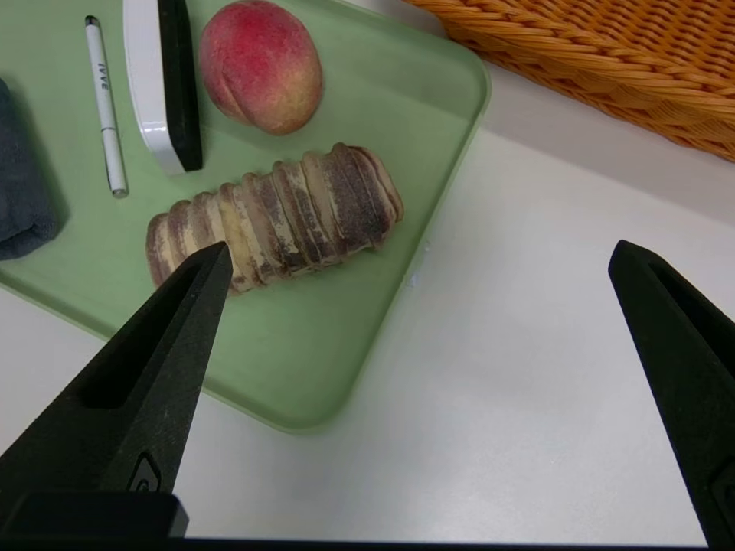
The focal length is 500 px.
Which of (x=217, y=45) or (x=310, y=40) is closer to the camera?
(x=217, y=45)

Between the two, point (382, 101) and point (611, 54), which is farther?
point (382, 101)

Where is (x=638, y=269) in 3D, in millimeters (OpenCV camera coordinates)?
(58, -1, 105)

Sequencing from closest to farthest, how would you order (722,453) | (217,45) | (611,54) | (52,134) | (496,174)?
(722,453), (611,54), (217,45), (496,174), (52,134)

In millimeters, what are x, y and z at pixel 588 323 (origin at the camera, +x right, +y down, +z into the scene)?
(133, 29, 296)

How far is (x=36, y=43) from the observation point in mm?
360

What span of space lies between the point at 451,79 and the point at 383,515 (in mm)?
278

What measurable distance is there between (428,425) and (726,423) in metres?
0.229

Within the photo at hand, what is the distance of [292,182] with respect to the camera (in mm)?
282

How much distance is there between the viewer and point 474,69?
1.071ft

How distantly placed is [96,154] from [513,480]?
34.1cm

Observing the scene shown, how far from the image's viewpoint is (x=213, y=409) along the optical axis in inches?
11.99

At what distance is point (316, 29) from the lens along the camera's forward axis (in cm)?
34.5

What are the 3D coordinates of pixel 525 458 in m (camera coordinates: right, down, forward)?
(0.092, 0.106, 0.285)

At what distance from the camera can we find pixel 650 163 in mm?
312

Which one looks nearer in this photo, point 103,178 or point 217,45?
point 217,45

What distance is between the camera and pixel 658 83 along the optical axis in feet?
0.757

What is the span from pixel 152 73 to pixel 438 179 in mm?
178

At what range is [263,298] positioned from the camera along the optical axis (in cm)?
31.2

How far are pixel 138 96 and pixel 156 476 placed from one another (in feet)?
0.844

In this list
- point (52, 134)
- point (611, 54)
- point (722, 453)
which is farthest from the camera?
point (52, 134)

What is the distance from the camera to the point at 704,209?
0.304 m

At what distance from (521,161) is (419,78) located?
8.8 cm
